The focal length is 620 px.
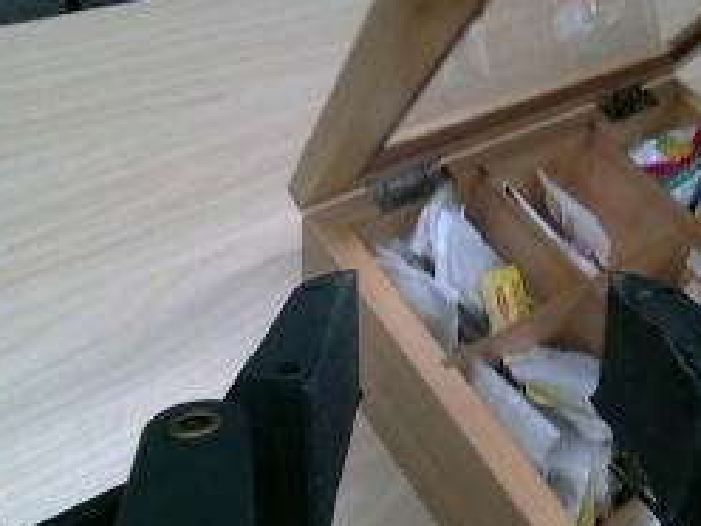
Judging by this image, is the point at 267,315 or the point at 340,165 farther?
the point at 267,315

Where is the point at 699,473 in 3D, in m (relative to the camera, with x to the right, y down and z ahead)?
(0.044, 0.026, 0.071)

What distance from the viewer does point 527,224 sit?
24.6 cm

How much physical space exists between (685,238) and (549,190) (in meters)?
0.063

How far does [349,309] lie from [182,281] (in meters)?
0.222

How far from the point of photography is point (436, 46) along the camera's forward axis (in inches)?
6.44

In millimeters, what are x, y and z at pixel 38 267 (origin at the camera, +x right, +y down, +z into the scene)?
(-144, 3, 307)

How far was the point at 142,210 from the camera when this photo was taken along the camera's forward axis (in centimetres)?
33.2

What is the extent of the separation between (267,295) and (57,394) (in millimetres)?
96

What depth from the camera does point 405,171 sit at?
0.255m

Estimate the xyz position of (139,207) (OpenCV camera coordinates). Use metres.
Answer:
(-0.106, -0.028, 0.333)

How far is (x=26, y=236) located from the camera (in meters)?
0.318

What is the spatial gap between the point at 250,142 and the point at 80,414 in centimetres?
17.7

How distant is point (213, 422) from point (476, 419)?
135 millimetres

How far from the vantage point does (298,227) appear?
33.2 centimetres

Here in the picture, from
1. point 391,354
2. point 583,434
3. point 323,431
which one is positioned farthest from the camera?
point 391,354

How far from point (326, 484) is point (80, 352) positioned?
0.231 metres

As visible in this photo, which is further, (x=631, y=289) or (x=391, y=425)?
(x=391, y=425)

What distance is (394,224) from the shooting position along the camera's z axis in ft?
0.815

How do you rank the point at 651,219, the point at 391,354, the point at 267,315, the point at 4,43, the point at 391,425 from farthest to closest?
the point at 4,43 > the point at 267,315 > the point at 651,219 > the point at 391,425 > the point at 391,354

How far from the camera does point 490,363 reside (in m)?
0.220

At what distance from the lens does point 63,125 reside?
36.7 cm

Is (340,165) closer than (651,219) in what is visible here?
Yes
